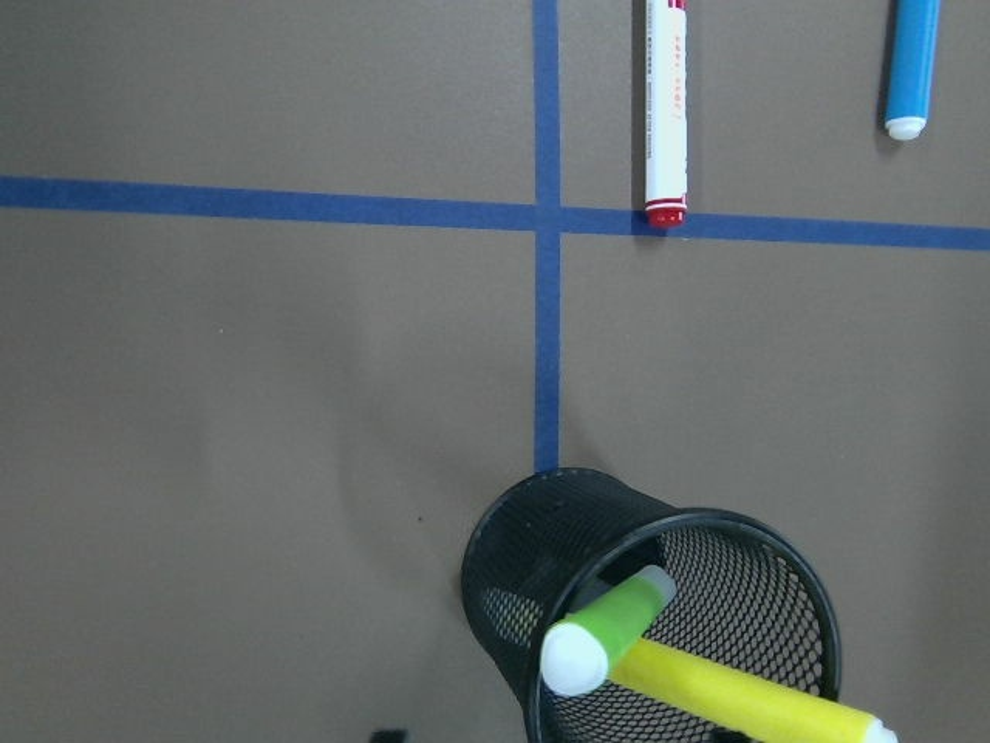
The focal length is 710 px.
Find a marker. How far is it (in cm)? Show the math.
Location: (658, 174)
Endpoints: (645, 113), (686, 113)
Apparent size = 686 - 645 = 41 px
True size ~ 1.5 cm
Distance from the camera = focal length * true size / apparent size = 710 * 1.5 / 41 = 26.0 cm
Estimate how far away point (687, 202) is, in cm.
28.7
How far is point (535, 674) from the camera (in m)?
0.175
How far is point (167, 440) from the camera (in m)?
0.242
